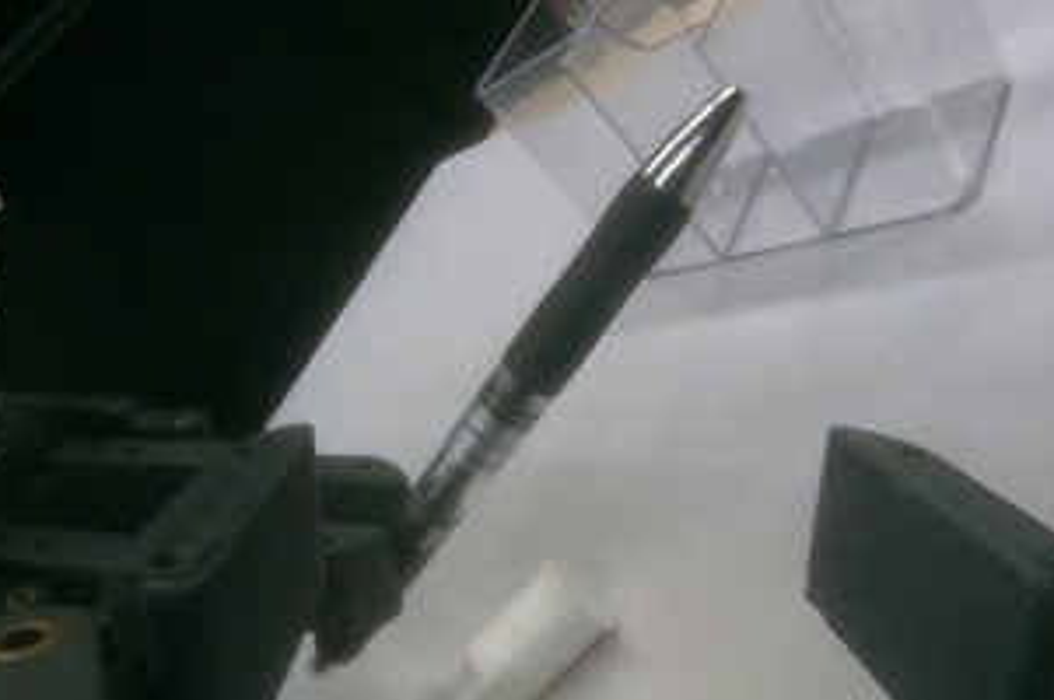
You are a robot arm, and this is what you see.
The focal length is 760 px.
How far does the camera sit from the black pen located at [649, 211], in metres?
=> I'd estimate 0.114 metres.
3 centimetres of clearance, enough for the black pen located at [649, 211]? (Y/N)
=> Y
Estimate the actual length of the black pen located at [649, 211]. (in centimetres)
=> It's about 10.0 centimetres long.
